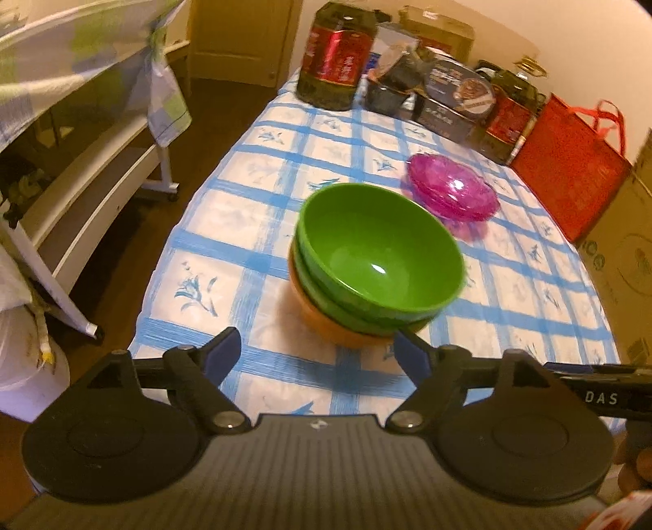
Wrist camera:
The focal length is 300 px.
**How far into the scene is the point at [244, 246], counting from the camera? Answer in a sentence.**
Measured from the camera, the point at [244, 246] is 0.357 meters away.

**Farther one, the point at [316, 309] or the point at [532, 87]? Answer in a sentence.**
Looking at the point at [316, 309] and the point at [532, 87], the one further back is the point at [532, 87].

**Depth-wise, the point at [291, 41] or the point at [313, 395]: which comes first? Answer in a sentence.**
Between the point at [291, 41] and the point at [313, 395], the one closer to the camera is the point at [313, 395].

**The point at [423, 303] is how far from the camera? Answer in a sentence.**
The point at [423, 303] appears at a camera distance of 0.268 meters.

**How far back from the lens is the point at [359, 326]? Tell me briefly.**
The depth of the point at [359, 326] is 0.223 meters.

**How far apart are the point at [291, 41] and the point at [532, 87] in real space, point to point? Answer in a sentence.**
The real-world distance between the point at [291, 41] and the point at [532, 87] is approximately 1.638 meters.

